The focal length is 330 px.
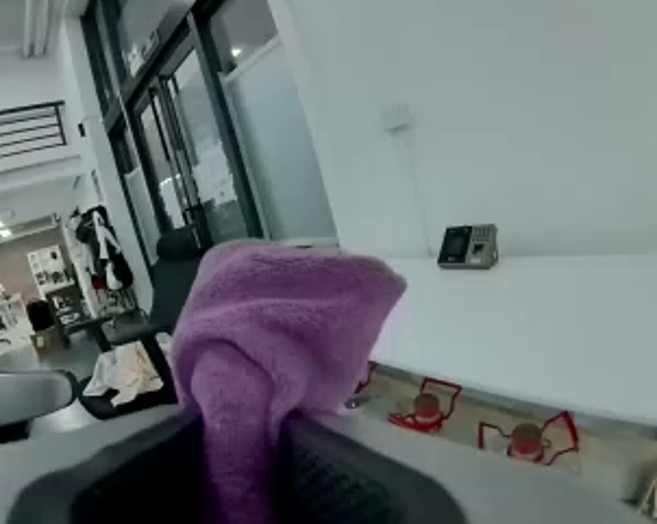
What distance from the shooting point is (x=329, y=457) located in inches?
3.13

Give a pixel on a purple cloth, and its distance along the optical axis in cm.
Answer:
(259, 372), 9.8 cm

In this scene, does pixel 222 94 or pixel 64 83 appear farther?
pixel 64 83

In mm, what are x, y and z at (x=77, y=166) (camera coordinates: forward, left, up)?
(3761, 3595, 1432)

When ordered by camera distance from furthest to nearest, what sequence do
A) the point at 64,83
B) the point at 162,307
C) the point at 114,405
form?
the point at 64,83 > the point at 162,307 > the point at 114,405

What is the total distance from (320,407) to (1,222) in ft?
19.695

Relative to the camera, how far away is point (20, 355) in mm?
2884

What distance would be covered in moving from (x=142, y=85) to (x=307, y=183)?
216.1cm

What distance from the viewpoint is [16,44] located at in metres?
2.961

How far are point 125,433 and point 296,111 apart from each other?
1.958 m

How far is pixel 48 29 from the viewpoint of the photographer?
3.032 meters

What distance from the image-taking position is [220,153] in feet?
7.519

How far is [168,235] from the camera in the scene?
1.588 m

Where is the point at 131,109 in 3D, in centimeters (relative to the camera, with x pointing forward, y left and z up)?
(291.8, 205.3, 168.7)

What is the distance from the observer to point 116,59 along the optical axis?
9.311ft

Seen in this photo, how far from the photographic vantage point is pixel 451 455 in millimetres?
79

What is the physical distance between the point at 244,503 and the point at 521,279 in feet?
2.875

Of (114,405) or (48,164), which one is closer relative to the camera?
(114,405)
